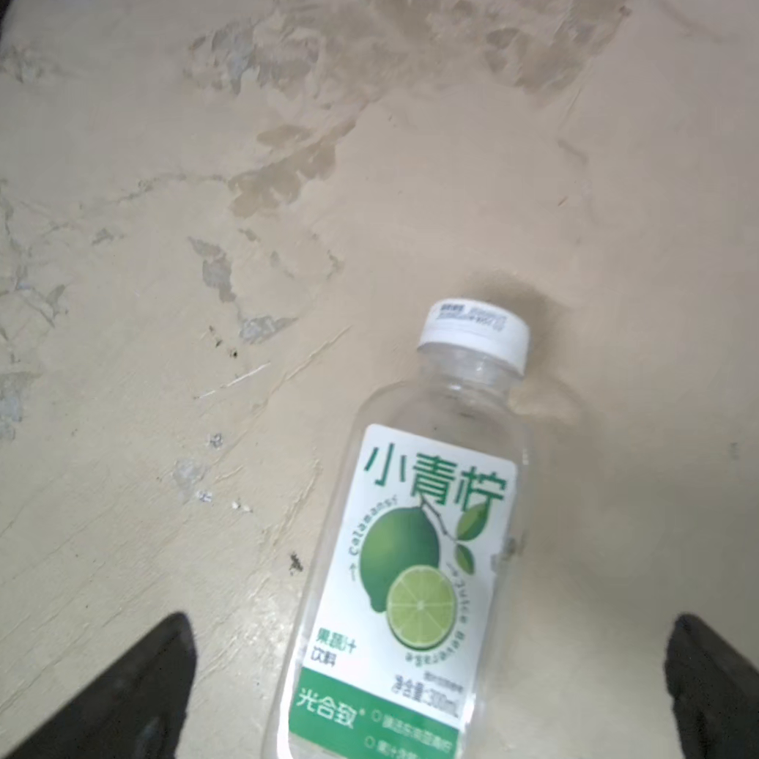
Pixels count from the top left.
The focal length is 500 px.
<question>If we want the gripper farther from the white cap located at (476, 325), do we nudge it right or left?</question>
<answer>Left</answer>
<question>if the gripper stays where it is, does the green-print bottle located at (379, 698) have to go left to line up with it? Write 1 for yes and 0 for no.</question>
<answer>0</answer>
<question>Hey, in this wrist-cam shot, is the white cap located at (476, 325) down or up from the green-print bottle located at (379, 698)?</question>
<answer>Up</answer>
